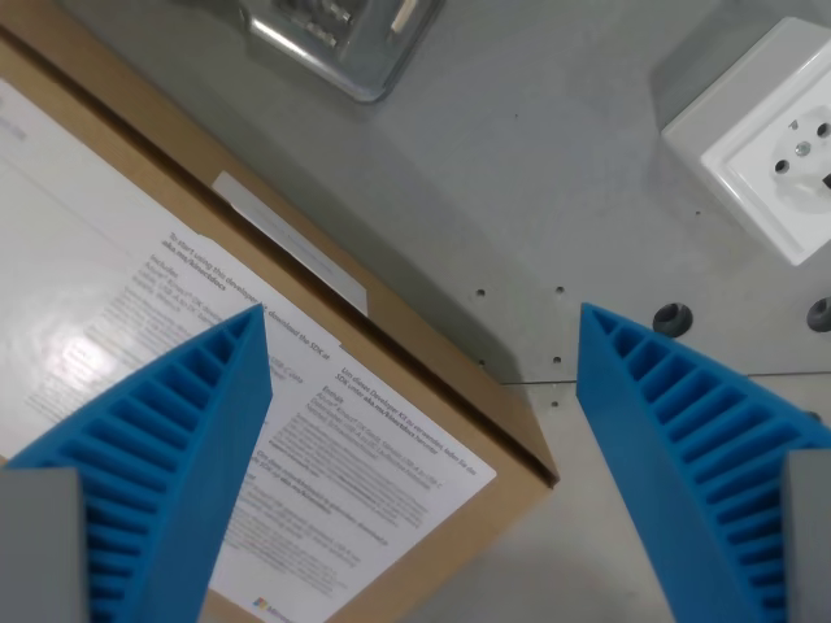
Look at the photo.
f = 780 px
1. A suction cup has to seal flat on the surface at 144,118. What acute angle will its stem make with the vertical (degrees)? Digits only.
87
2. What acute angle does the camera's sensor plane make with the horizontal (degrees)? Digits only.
25
